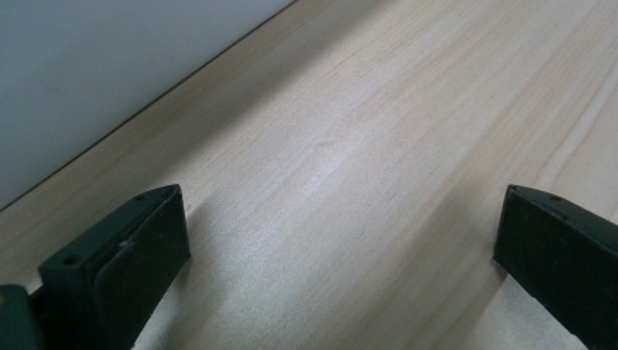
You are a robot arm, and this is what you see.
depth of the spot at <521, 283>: 79 millimetres
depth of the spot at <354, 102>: 118 millimetres
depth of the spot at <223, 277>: 94 millimetres
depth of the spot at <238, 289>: 92 millimetres
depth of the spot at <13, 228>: 98 millimetres
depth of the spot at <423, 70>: 124 millimetres
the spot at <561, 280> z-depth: 67 millimetres
